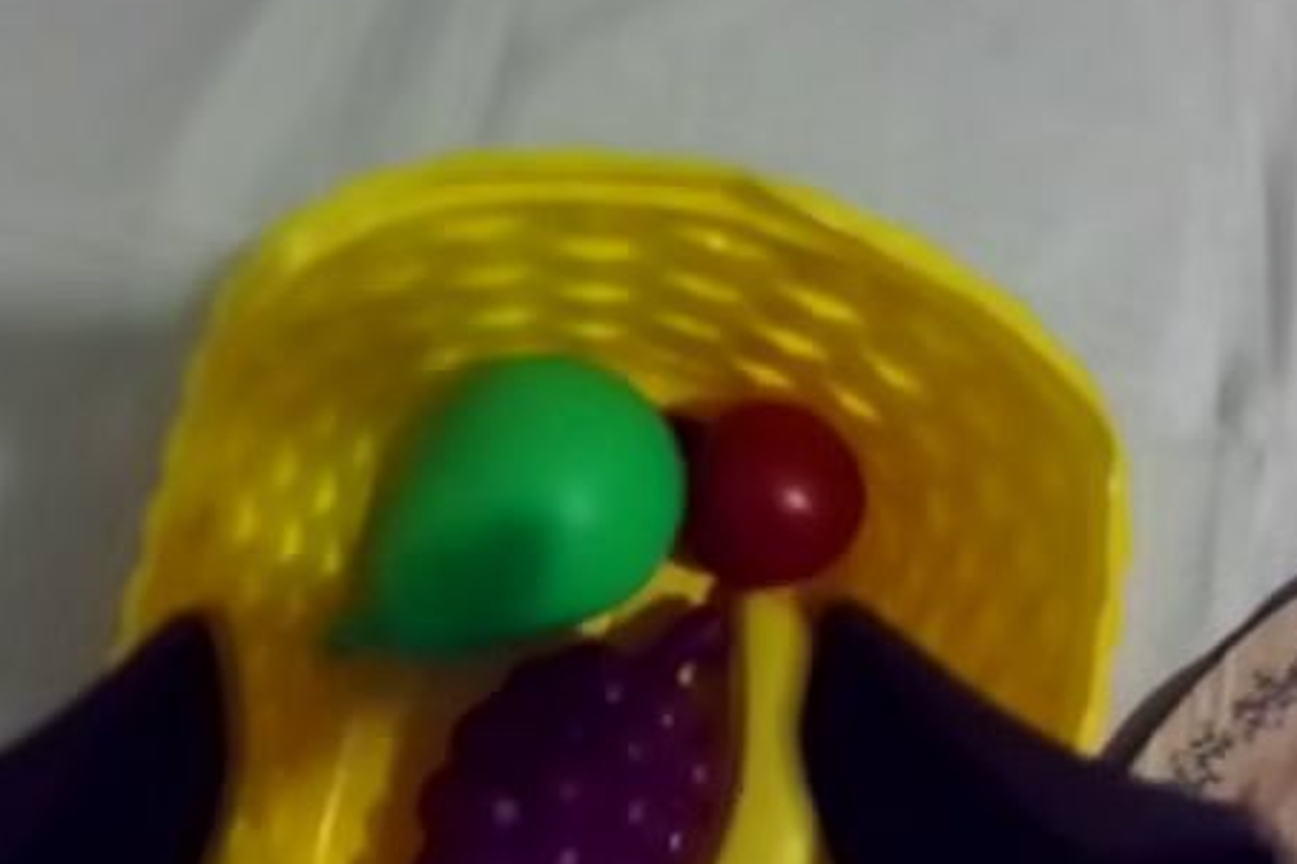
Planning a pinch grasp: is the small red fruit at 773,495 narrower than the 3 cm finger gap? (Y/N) N
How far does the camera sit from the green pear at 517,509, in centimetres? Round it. 27 cm
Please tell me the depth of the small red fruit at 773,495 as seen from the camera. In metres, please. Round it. 0.28 m
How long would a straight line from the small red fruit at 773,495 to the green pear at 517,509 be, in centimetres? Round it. 7 cm
